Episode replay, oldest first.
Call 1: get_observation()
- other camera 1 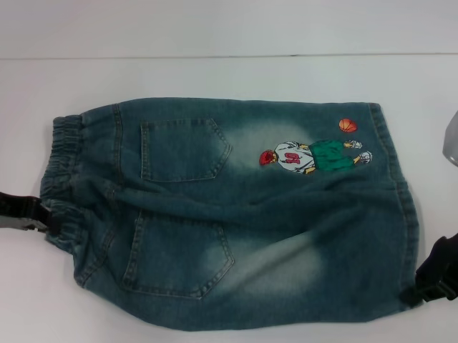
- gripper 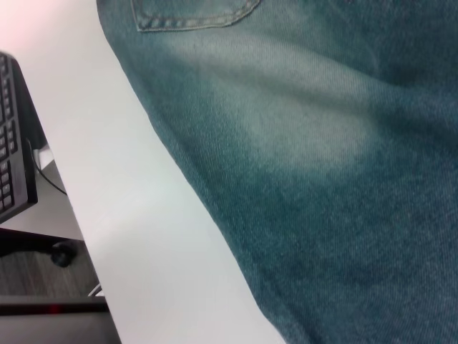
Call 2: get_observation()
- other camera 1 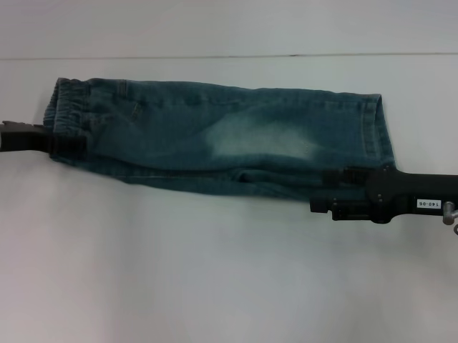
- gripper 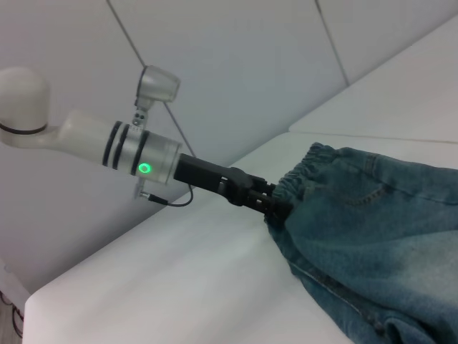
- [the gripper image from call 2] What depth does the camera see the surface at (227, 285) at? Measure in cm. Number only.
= 51.1
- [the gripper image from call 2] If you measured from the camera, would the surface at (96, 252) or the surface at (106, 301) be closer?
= surface at (106, 301)
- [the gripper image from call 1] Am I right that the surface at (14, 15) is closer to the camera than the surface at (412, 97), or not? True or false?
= false
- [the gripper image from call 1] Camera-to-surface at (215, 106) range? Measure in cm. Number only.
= 26.0
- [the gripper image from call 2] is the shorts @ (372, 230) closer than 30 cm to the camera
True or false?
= false
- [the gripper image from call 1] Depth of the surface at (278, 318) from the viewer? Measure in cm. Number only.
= 21.3
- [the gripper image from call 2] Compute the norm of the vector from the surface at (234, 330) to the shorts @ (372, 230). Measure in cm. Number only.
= 18.0
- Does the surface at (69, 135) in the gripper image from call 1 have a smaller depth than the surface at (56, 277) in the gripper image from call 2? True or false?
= true
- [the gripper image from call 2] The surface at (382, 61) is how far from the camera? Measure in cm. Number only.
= 100.1
